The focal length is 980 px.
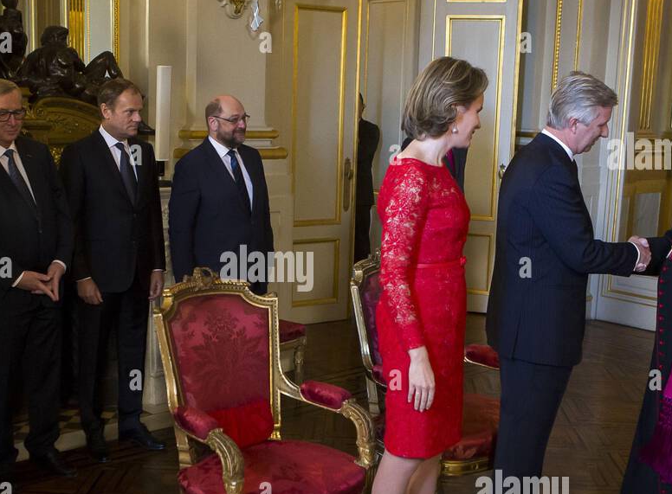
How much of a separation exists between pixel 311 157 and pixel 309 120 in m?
0.27

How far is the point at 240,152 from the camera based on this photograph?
4669mm

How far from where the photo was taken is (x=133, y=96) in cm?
429

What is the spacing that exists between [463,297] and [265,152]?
3375 mm

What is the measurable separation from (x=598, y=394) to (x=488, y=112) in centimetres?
275

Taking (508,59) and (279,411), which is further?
(508,59)

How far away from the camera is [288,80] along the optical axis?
6905mm

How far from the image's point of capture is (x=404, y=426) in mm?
2832

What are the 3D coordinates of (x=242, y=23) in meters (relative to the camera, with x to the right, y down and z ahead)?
(-0.56, -1.33, 5.93)

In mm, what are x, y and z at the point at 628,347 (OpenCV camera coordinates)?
(2025, 703, 6950)

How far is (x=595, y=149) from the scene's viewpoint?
7.89 meters

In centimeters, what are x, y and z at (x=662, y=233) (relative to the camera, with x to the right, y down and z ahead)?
(256, -10, 795)

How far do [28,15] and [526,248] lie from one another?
316cm

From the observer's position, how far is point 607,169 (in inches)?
314

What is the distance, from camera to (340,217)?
744cm

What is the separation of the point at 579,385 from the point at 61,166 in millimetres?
3276

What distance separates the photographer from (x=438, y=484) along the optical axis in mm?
4173

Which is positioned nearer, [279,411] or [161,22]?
[279,411]

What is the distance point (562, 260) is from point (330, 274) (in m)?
4.35

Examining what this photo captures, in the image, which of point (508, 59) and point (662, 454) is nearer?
point (662, 454)

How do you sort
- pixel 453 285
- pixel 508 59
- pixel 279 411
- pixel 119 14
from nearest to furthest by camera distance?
pixel 453 285 → pixel 279 411 → pixel 119 14 → pixel 508 59

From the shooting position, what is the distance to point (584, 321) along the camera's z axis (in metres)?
3.25

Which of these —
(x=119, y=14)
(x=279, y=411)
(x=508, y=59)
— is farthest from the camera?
(x=508, y=59)
